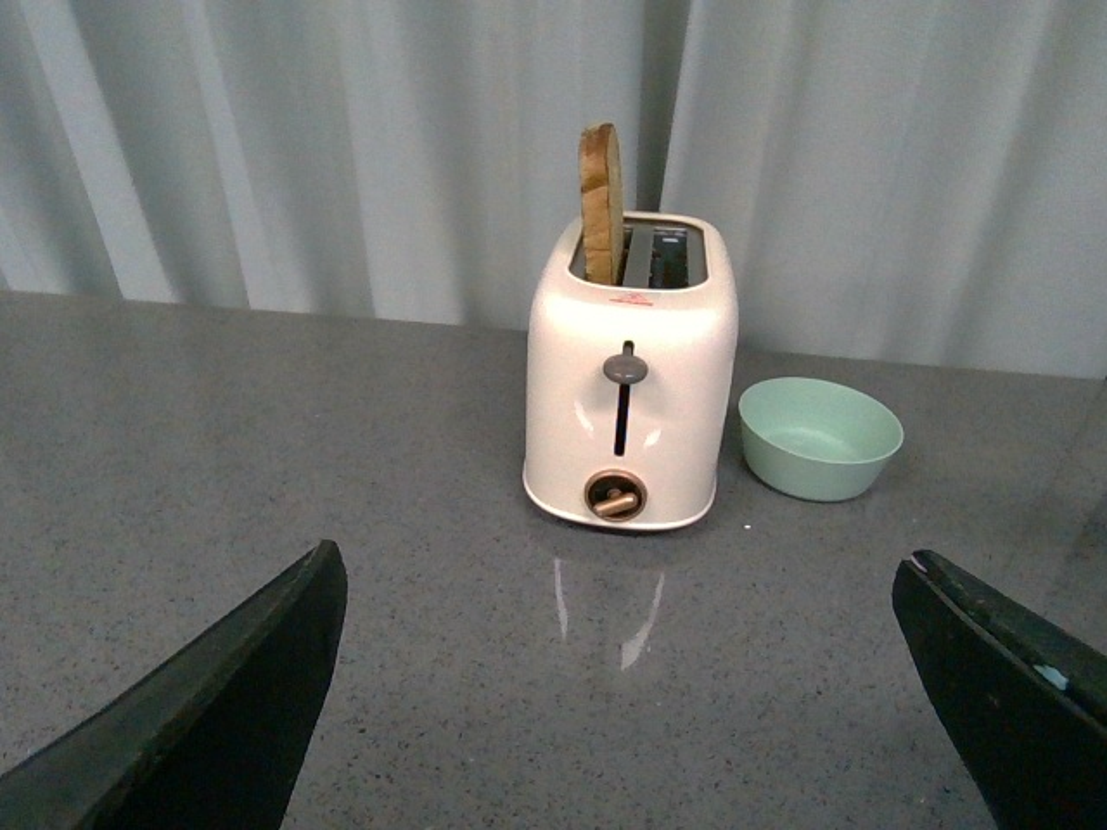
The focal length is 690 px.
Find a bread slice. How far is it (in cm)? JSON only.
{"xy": [601, 173], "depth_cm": 41.1}
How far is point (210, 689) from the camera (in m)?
0.07
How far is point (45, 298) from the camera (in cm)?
80.5
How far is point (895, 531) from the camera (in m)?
0.47
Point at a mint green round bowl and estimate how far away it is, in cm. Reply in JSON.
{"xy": [820, 440], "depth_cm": 56.2}
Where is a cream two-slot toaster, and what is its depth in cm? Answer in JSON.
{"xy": [628, 358], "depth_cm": 36.7}
